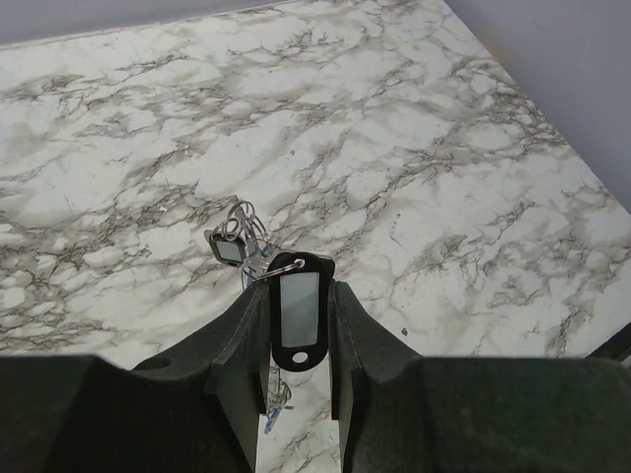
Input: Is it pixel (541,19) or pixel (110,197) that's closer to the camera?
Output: Pixel (110,197)
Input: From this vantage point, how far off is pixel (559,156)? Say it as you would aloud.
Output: Six hundred thirty-four millimetres
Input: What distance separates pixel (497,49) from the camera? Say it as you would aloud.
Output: Seven hundred twenty-two millimetres
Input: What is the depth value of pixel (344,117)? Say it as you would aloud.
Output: Five hundred seventy-five millimetres
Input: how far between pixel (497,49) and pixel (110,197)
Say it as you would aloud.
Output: Seven hundred thirteen millimetres
